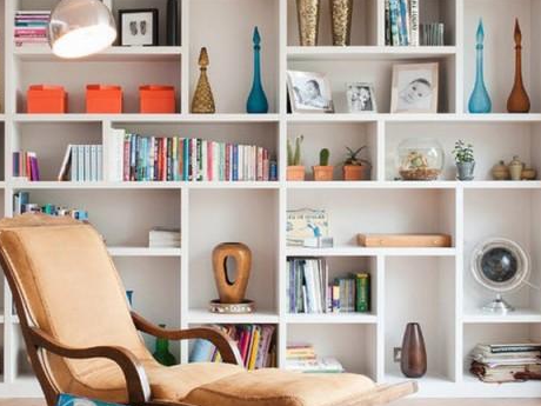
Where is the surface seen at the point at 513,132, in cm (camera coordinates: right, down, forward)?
(137, -40, 543)

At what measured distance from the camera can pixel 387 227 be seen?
17.7ft

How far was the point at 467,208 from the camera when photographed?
5.41 meters

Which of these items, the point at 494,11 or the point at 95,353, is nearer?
the point at 95,353

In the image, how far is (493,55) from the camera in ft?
17.8

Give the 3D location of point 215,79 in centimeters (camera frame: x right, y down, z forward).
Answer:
(-31, -71, 529)

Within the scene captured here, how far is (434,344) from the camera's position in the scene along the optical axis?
17.7ft

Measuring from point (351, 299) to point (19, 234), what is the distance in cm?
222

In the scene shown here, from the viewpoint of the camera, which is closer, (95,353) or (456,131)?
(95,353)

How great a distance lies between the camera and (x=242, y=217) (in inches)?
209

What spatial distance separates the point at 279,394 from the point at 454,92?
2.57m

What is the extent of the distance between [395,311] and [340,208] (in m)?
0.66

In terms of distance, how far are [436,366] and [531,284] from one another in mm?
693

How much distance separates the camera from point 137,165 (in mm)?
4973

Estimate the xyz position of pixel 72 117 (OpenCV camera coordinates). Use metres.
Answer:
(-1.06, -0.46, 4.89)

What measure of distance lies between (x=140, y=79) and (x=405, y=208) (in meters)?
1.69

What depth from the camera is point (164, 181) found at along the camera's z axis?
4963mm

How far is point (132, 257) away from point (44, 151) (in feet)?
2.58

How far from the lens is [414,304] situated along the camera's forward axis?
5413 millimetres

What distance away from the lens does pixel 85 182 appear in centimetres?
491

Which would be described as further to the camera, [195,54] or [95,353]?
[195,54]
